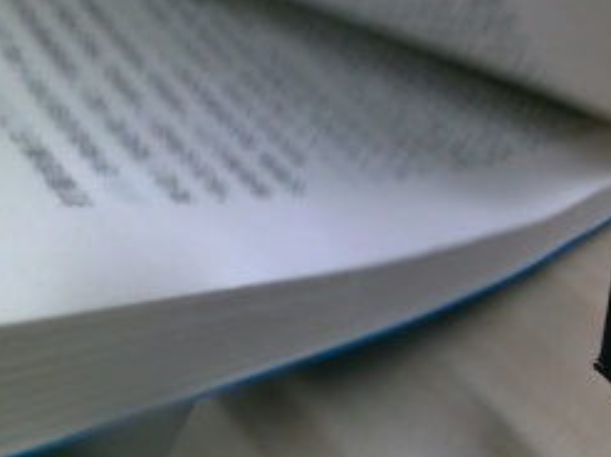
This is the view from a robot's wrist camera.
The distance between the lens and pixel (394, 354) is 4.9 inches.
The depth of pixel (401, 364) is 4.9 inches.
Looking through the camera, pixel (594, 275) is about 5.5 inches away.
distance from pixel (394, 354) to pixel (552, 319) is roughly 1.7 inches
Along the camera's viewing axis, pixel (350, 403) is 4.6 inches out.
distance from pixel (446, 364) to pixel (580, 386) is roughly 1.3 inches
